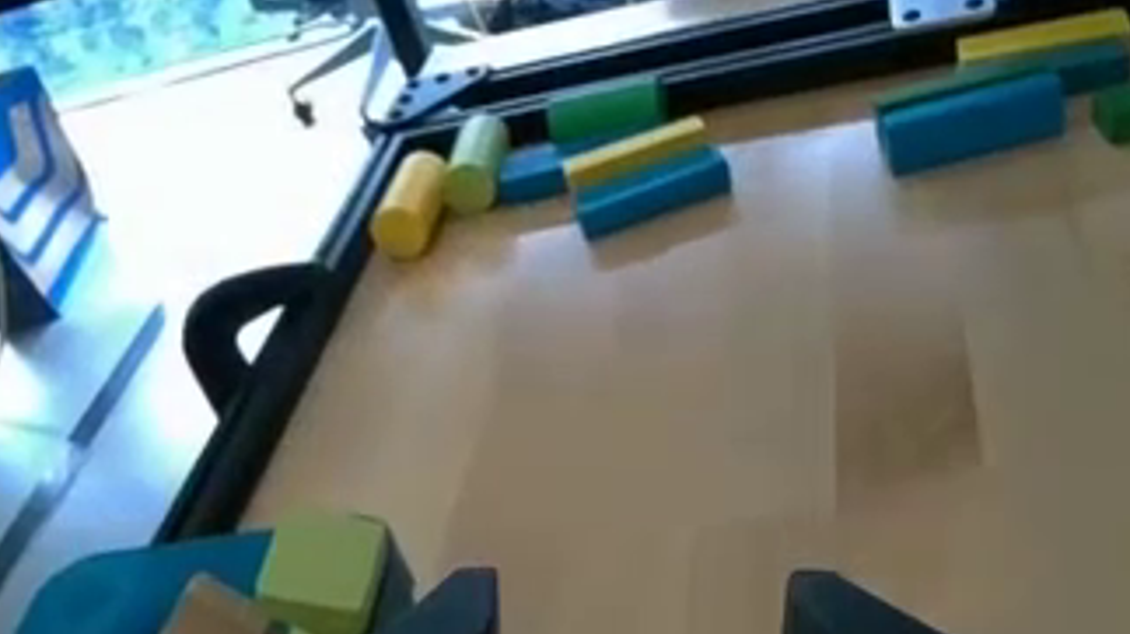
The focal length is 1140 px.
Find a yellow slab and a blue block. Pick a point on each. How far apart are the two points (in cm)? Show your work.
Yellow slab: at (1086, 26), depth ≈ 53.7 cm
Blue block: at (1009, 113), depth ≈ 49.8 cm
Difference across the image ≈ 7.6 cm
Depth difference = 53.7 - 49.8 = 3.9 cm
Distance = √(difference across the image² + depth difference²) = √(7.6² + 3.9²) = 8.5 cm
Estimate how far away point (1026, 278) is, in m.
0.43
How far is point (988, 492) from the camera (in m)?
0.36
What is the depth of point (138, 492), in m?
2.12
